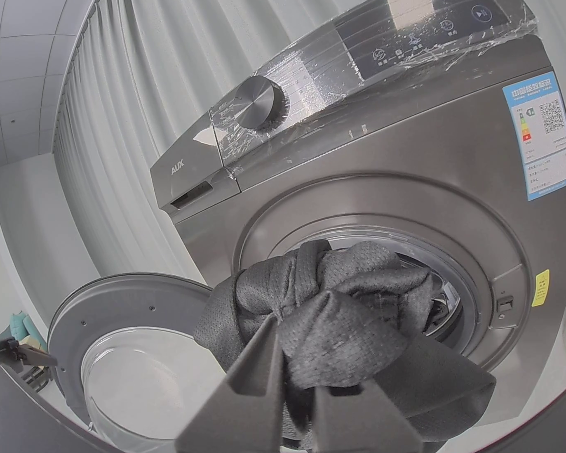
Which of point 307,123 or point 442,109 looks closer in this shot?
point 442,109

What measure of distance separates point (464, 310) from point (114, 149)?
1.98 m

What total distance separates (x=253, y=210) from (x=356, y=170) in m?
0.14

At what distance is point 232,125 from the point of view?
0.793 feet

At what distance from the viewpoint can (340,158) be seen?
20.2 cm

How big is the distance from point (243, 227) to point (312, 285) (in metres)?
0.25

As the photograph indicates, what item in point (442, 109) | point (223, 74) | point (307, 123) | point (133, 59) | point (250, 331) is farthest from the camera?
point (133, 59)

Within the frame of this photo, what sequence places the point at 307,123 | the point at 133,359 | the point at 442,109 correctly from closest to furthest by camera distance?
the point at 442,109 < the point at 307,123 < the point at 133,359

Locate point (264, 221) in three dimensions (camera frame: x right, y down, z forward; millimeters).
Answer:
(-26, -6, 296)

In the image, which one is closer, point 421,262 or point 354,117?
point 354,117

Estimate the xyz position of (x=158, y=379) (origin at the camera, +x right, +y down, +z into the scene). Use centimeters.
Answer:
(-21.2, 26.6, 29.9)

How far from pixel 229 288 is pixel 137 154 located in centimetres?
147.7

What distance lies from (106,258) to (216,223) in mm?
2961

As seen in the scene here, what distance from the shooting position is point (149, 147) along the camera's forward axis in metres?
1.09

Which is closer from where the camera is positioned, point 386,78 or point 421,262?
point 386,78

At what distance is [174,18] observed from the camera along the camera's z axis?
0.71 meters

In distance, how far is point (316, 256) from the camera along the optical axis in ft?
0.28

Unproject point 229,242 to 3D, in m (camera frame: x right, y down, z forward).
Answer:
(-0.086, 0.027, 0.341)

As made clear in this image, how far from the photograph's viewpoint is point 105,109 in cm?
121.3

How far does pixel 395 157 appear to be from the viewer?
7.04 inches

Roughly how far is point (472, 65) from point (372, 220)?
182mm

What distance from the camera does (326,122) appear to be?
190 mm

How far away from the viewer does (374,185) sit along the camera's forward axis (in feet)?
0.67
